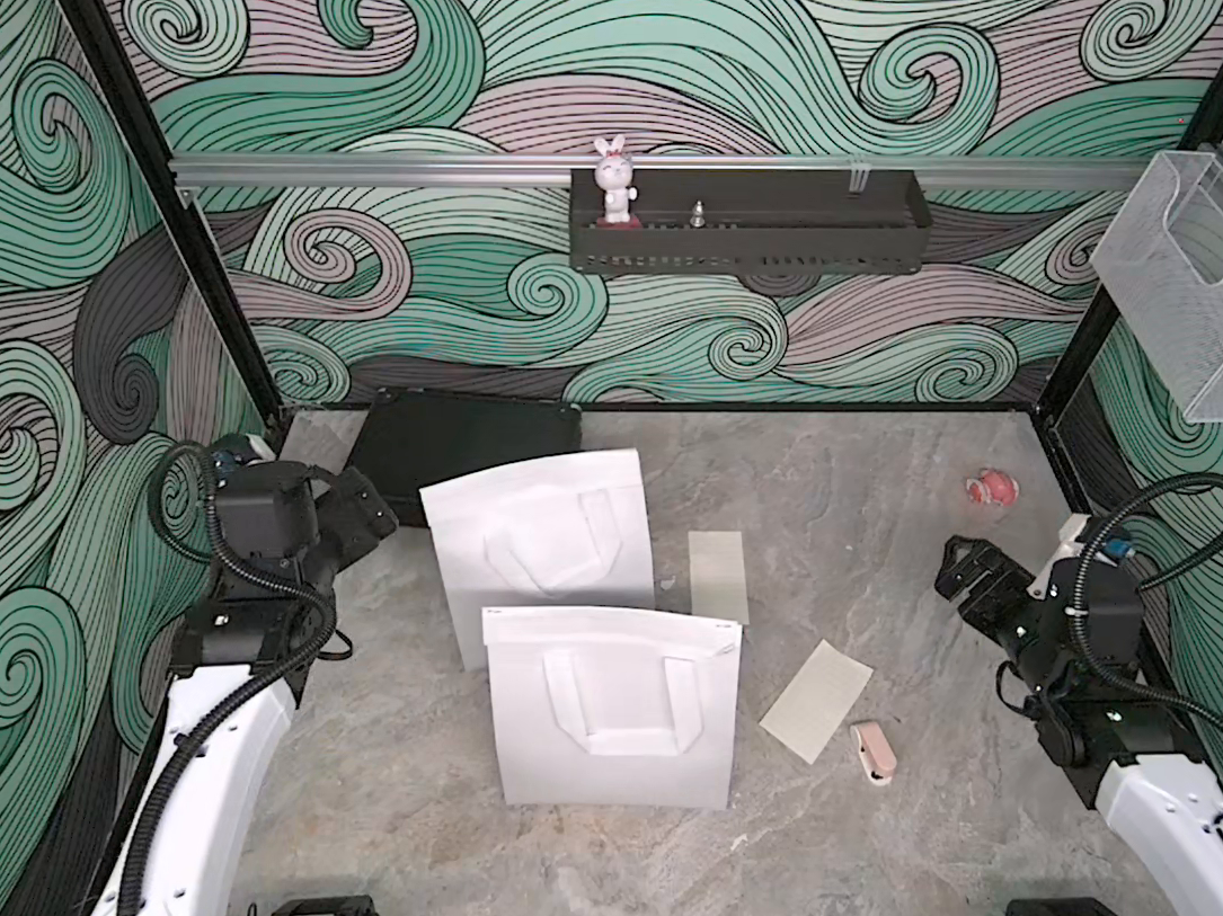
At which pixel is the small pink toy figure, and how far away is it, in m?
(990, 487), 1.107 m
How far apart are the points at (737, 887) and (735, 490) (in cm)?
51.0
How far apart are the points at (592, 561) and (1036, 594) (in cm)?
43.3
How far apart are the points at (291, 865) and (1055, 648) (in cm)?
73.9
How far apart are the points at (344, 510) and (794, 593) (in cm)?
57.5
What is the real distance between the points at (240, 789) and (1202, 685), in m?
1.024
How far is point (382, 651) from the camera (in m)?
0.980
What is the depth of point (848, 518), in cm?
110.5
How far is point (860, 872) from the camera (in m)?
0.821
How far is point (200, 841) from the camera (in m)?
0.435
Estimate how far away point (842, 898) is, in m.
0.804
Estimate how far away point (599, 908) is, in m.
0.797
